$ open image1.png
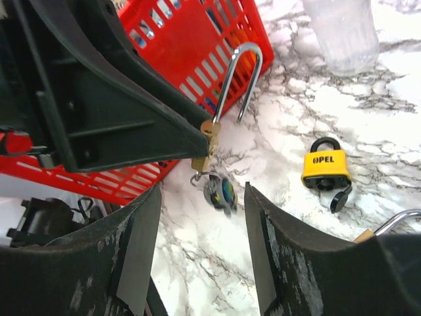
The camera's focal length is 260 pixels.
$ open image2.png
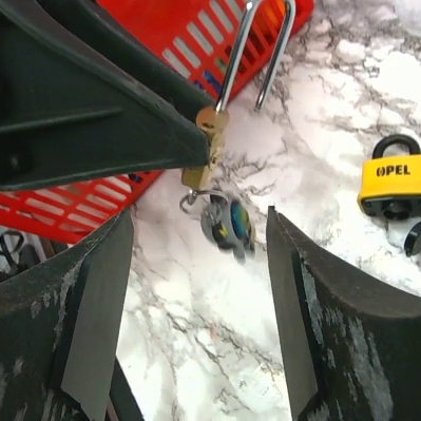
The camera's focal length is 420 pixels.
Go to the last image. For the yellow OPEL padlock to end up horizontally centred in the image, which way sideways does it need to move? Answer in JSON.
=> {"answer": "left"}
